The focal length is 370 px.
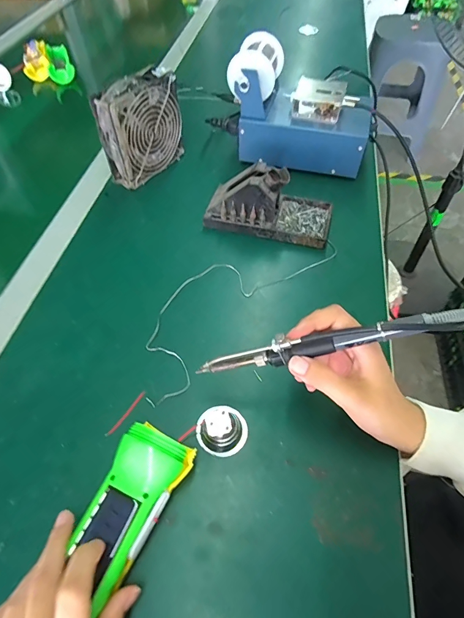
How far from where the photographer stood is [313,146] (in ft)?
1.710

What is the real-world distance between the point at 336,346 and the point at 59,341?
0.927 ft

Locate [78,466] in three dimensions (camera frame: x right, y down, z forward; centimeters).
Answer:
(-13.2, 13.5, 31.5)

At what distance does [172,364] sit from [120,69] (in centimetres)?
178.9

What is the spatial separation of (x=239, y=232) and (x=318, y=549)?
1.144ft

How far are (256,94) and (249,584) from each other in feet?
1.768

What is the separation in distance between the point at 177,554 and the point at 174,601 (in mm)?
28

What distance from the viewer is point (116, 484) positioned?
26.4 centimetres

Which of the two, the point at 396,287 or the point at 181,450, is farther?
the point at 396,287

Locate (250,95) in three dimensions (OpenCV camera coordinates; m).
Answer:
(0.025, -0.287, 0.492)

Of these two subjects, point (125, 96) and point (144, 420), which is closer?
point (144, 420)

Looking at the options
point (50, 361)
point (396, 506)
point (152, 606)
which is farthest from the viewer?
point (50, 361)

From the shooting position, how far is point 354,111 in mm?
508

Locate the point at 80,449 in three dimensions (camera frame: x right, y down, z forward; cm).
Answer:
(-13.3, 12.4, 32.3)

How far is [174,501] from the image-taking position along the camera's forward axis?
0.300 m

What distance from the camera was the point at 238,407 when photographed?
0.348 metres

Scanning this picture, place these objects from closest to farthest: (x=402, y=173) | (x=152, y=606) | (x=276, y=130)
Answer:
(x=152, y=606), (x=276, y=130), (x=402, y=173)

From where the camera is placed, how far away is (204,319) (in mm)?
405

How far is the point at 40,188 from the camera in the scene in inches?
45.58

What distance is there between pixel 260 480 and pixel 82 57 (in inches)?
58.15

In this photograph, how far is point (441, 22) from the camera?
2.412 ft

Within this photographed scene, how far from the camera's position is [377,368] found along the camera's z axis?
285mm

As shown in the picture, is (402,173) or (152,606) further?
(402,173)
